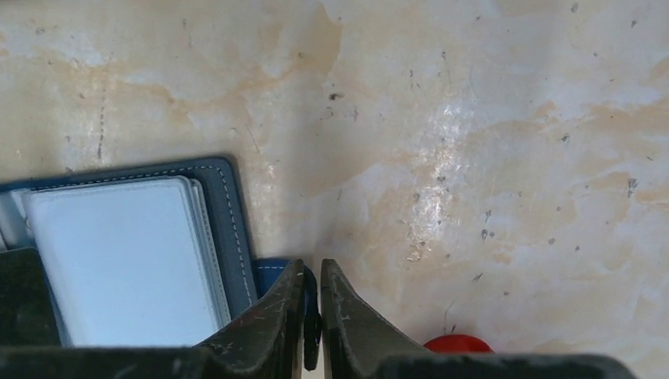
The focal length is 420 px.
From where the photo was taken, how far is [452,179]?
5.85 inches

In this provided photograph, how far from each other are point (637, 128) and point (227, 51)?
138 mm

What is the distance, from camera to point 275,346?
0.074 meters

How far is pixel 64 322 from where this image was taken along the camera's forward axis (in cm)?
15.6

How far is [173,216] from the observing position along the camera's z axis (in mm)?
143

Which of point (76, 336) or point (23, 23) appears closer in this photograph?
point (23, 23)

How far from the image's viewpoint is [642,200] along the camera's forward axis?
0.490 feet

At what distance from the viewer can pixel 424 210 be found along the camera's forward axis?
0.152 m

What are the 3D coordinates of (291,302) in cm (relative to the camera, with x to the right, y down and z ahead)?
(-1.0, 2.7, 10.1)

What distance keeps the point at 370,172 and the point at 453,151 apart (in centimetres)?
2.9

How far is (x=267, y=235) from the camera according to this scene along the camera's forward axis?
15.6 cm

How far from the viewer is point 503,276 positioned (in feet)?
0.519

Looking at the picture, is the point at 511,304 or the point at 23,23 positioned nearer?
the point at 23,23

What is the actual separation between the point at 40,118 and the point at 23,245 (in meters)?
0.047

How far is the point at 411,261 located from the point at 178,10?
0.117 metres

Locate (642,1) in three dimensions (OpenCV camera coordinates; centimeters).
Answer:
(9.4, -5.7, 13.2)

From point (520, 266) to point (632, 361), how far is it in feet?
0.217

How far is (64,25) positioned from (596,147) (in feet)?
0.596

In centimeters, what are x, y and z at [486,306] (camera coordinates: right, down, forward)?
(5.9, 4.5, 16.2)

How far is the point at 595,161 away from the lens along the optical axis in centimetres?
14.6
